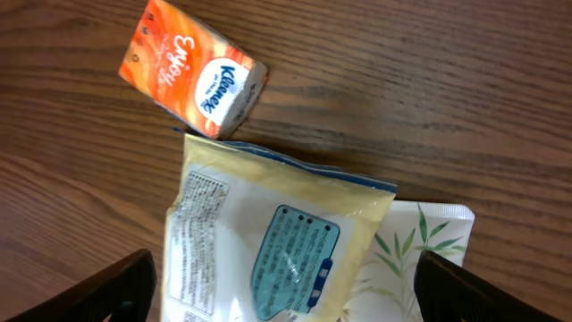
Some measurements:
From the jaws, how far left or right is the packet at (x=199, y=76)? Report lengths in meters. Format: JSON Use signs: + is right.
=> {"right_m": -0.046}
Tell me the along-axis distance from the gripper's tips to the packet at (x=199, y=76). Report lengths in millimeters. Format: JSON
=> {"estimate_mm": 90}
